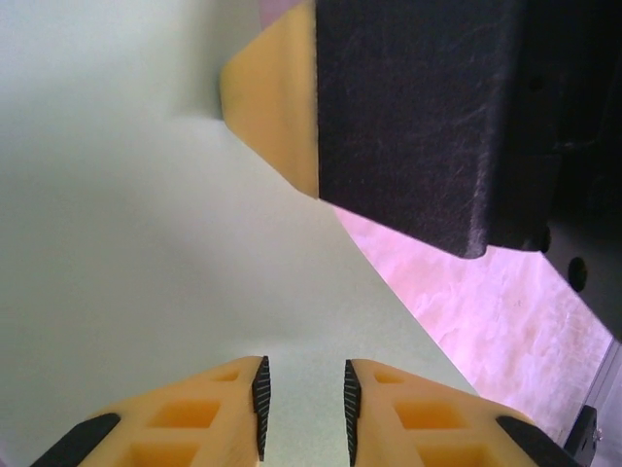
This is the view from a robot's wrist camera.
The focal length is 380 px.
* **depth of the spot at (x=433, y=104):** 2.5 in
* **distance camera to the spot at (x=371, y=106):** 2.6 in
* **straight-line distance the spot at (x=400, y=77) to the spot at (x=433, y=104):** 0.3 in
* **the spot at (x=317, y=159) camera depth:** 2.9 in
